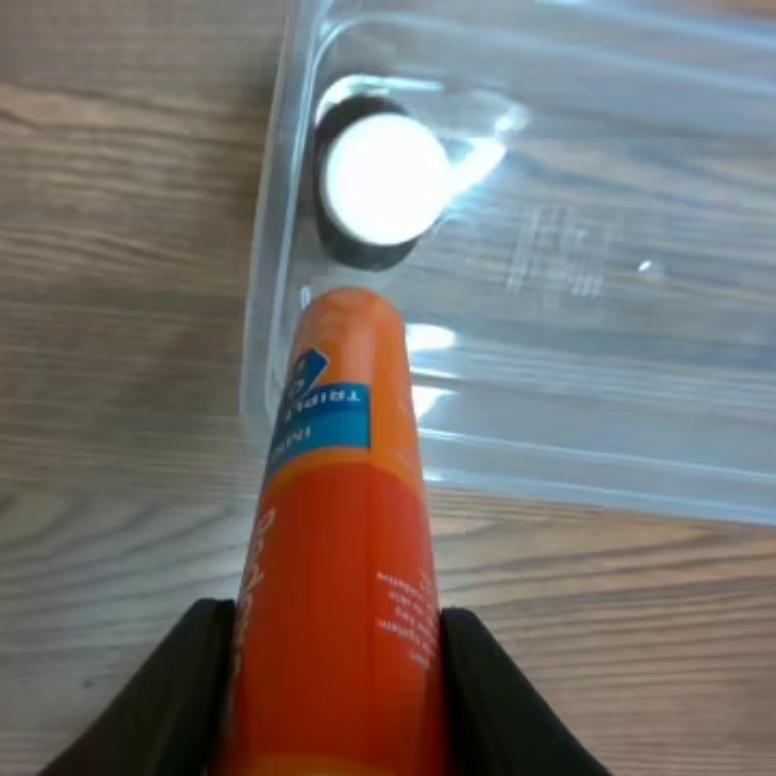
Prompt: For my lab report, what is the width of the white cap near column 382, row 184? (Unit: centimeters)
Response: It's about 2.9 cm across.

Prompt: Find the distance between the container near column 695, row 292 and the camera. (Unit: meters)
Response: 0.295 m from the camera.

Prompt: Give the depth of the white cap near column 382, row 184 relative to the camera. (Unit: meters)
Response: It's about 0.161 m away.

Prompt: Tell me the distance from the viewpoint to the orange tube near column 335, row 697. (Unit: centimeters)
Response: Looks like 6.9 cm.

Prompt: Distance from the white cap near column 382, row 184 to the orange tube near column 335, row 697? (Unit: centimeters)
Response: Approximately 12.1 cm.

